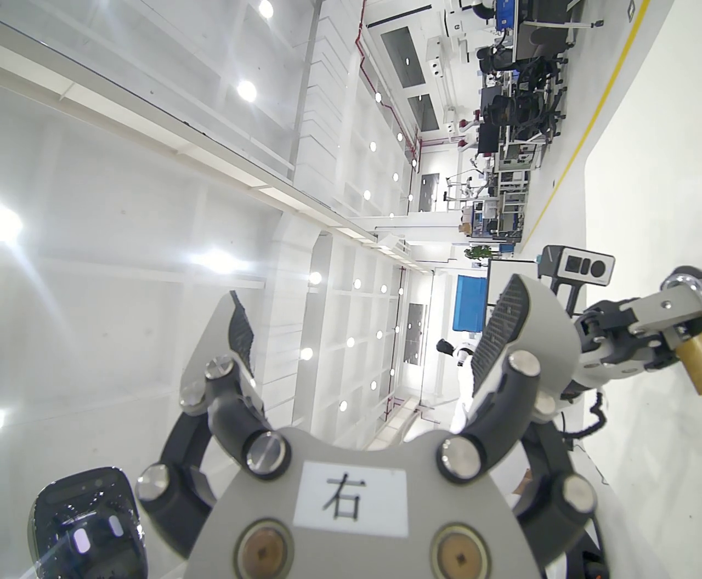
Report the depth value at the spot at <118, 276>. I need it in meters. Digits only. 2.32
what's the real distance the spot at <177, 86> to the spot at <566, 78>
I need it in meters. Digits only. 4.48
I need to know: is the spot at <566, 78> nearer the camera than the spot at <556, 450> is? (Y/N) N
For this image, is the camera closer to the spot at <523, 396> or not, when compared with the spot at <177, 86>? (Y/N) Y
